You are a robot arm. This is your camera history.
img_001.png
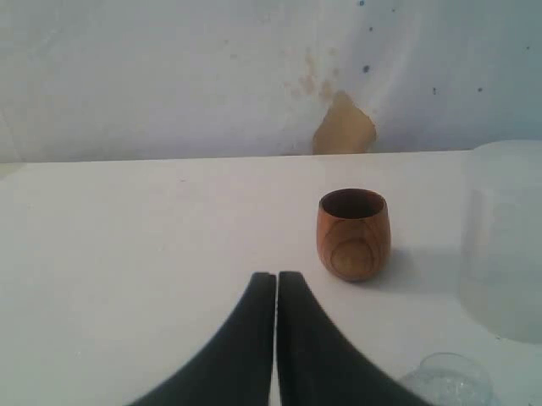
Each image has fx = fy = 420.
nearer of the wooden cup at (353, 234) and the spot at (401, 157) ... the wooden cup at (353, 234)
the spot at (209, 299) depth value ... 42 centimetres
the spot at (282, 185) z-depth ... 65 centimetres
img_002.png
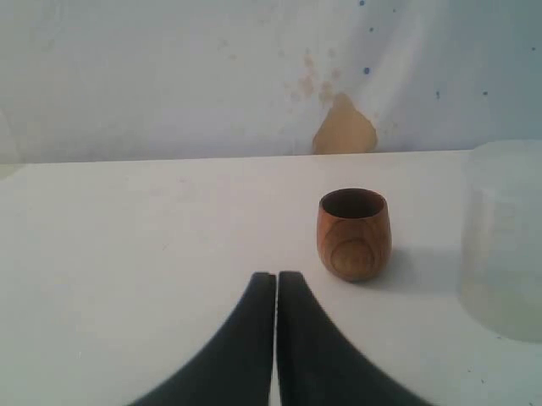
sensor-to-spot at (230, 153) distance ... 81 centimetres
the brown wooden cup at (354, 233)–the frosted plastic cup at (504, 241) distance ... 19 centimetres
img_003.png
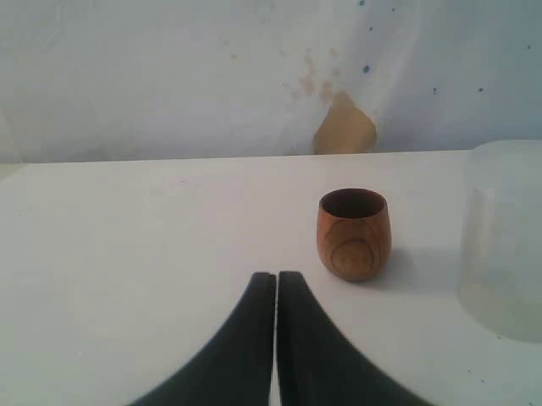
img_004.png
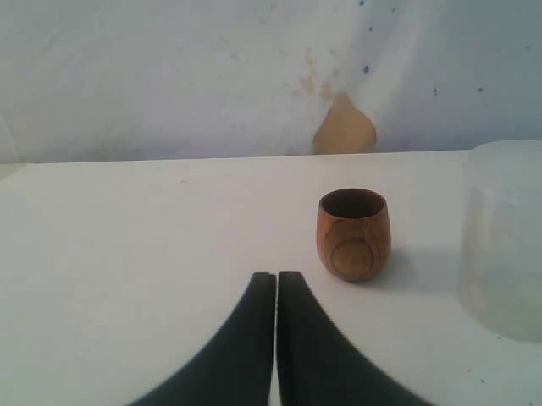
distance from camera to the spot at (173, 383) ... 7 centimetres
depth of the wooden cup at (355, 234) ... 39 centimetres
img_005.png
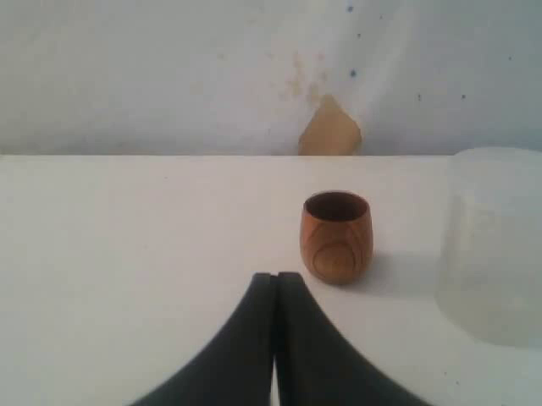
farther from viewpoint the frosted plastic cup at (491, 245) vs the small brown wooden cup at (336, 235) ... the small brown wooden cup
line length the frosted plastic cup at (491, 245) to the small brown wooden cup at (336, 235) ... 13 centimetres
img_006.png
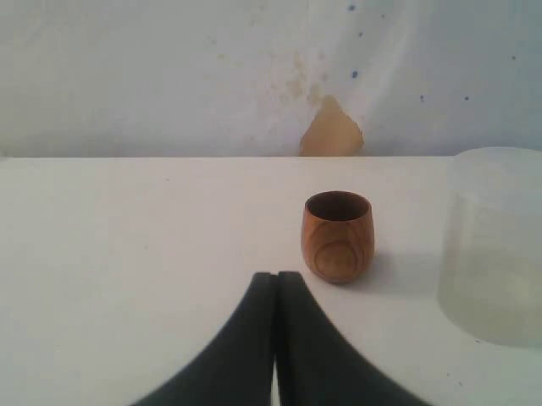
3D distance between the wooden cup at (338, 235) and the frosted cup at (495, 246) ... 13 centimetres
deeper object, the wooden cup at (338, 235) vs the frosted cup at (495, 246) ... the wooden cup
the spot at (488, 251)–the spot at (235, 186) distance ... 41 centimetres
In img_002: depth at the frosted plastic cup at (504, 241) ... 46 centimetres
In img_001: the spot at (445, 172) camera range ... 65 centimetres
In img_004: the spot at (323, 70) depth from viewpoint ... 72 centimetres
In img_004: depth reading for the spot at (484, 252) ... 45 centimetres
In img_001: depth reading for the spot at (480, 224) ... 50 centimetres
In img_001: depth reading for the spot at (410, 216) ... 54 centimetres
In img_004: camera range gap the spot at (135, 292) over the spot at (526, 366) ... 12 centimetres
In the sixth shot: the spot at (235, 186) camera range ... 66 centimetres
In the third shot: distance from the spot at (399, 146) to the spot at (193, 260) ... 45 centimetres
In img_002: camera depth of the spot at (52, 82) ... 79 centimetres
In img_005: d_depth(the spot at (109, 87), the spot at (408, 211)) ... 21 centimetres
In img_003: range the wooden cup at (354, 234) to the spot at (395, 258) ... 9 centimetres
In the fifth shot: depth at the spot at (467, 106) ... 72 centimetres
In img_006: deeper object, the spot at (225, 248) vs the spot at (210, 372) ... the spot at (225, 248)
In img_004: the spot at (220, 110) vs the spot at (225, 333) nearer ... the spot at (225, 333)
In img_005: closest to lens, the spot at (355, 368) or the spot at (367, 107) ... the spot at (355, 368)
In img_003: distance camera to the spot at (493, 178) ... 61 centimetres
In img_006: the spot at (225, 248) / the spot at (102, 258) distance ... 14 centimetres
